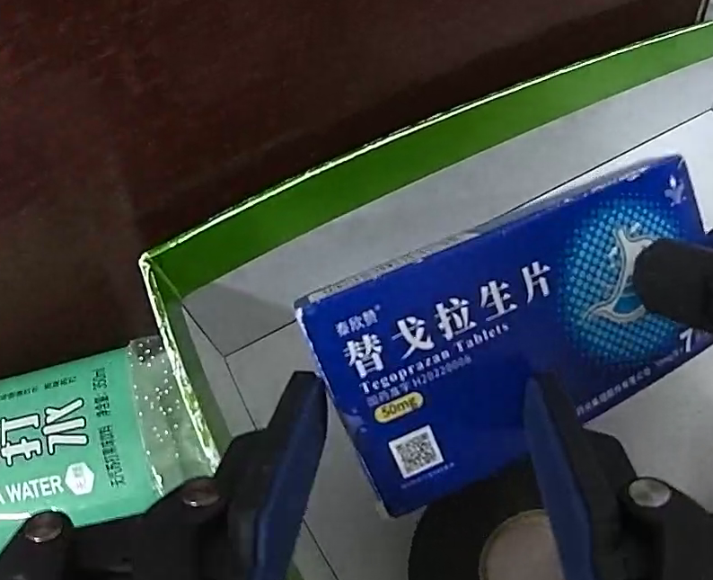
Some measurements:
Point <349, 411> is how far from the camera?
about 11.1cm
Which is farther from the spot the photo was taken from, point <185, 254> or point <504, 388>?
point <185, 254>
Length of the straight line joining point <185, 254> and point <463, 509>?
about 10.1cm
